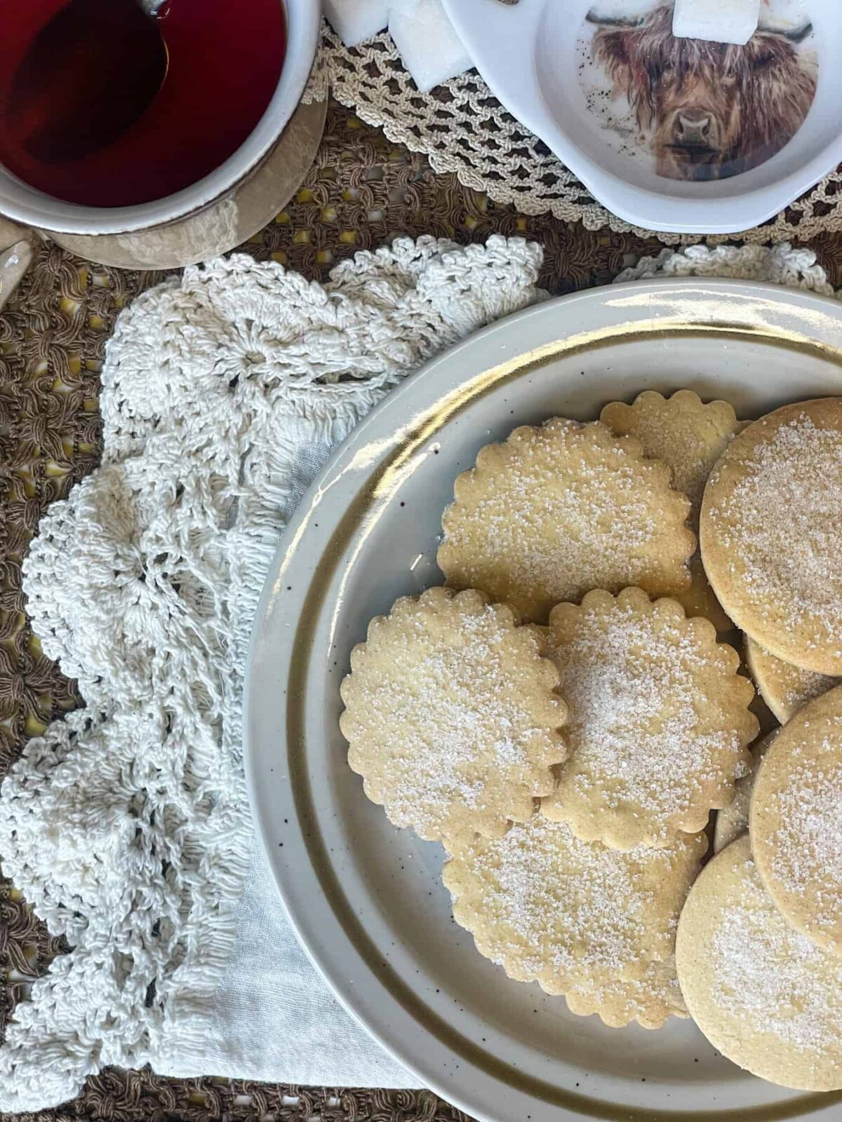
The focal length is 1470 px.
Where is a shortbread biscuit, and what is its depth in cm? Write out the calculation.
Position in the image: (578, 916)
Edge pixels: (446, 867), (673, 949)
Span in the image = sqrt((673 - 446)**2 + (949 - 867)**2) = 241 px
Actual span ~ 6.0 cm
Distance from the camera = focal length * actual span / span in the image = 1470 * 6.0 / 241 = 36.6 cm
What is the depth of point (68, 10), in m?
0.335
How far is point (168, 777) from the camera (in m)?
0.375
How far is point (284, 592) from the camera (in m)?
0.364
